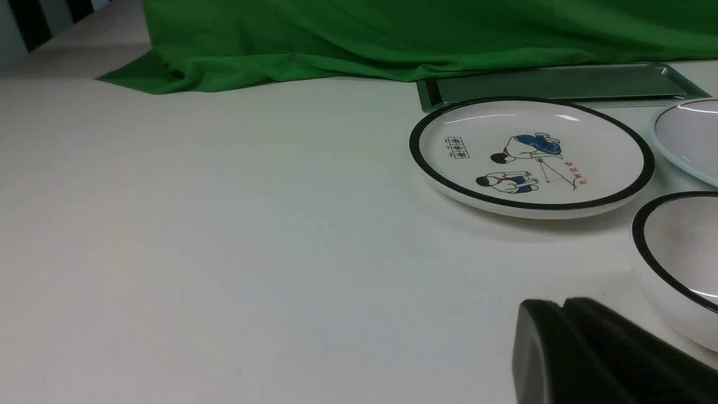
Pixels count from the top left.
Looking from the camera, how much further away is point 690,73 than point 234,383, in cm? 30.6
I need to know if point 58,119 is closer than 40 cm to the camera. no
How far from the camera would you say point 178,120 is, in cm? 54.2
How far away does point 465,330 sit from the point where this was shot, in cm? 29.0
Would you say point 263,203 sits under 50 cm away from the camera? yes
